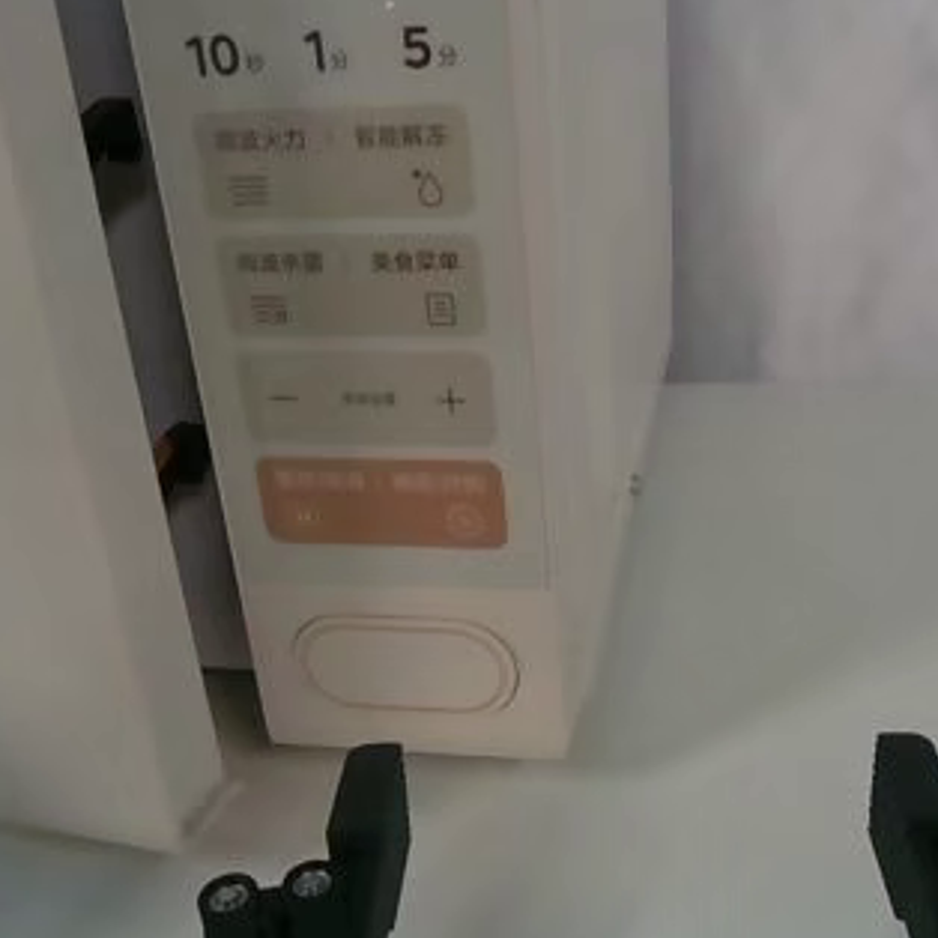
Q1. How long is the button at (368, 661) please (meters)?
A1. It comes to about 0.06 m.

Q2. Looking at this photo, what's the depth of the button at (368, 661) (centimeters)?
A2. About 29 cm.

